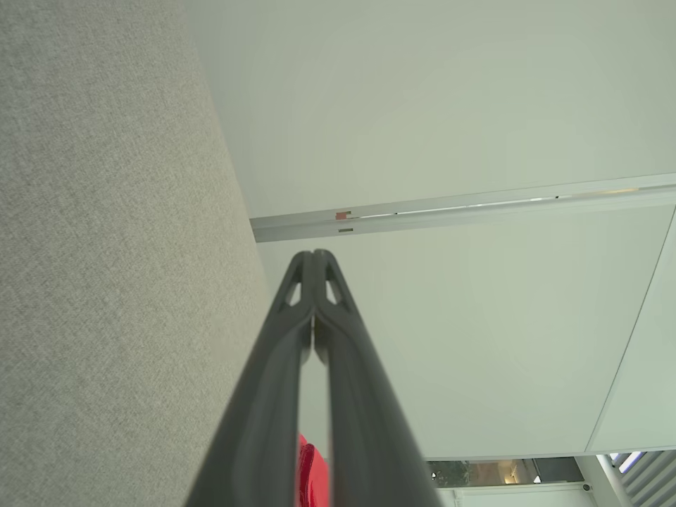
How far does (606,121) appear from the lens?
0.594 metres

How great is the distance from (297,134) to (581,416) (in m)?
1.059

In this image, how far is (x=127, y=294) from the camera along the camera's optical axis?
20.7 centimetres

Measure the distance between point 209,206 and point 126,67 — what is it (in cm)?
14.3

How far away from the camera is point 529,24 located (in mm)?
514

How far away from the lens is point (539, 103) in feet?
1.887

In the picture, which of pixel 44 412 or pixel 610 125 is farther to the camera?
pixel 610 125

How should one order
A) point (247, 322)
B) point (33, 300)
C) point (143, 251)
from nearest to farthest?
point (33, 300)
point (143, 251)
point (247, 322)

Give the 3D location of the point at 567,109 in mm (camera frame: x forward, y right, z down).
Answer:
(583, 373, -235)

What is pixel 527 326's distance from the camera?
834 millimetres

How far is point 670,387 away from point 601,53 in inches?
35.45

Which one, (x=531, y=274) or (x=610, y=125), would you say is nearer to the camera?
(x=610, y=125)

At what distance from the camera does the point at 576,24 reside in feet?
1.698

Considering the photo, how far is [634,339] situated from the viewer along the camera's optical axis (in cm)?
87.9

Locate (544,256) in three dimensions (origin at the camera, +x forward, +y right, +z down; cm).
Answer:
(73.8, 41.7, 0.6)

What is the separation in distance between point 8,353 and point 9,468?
0.170 ft

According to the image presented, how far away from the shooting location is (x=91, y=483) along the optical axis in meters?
0.176

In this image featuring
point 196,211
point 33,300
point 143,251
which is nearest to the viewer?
point 33,300

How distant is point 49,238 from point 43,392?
0.248 feet

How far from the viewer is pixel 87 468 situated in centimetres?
17.5

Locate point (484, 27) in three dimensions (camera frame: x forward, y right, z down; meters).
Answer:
(0.514, 0.216, -0.335)

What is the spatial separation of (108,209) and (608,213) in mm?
832

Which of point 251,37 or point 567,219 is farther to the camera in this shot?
point 567,219
